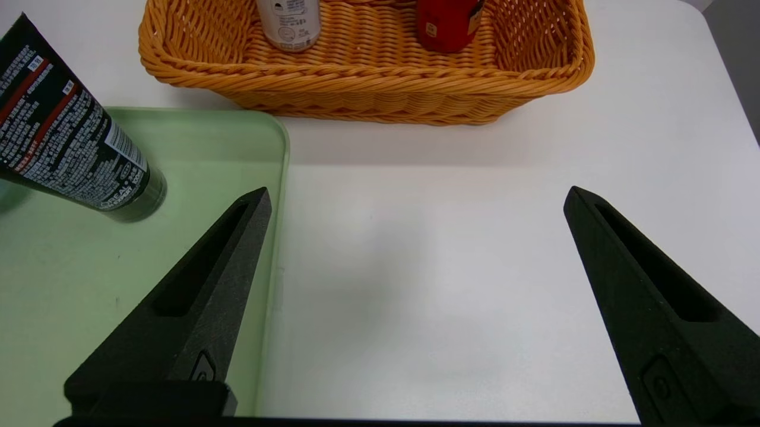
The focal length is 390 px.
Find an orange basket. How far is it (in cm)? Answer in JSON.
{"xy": [368, 77], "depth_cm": 23.9}
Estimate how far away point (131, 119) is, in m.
0.314
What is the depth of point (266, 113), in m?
0.312
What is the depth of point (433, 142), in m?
0.326
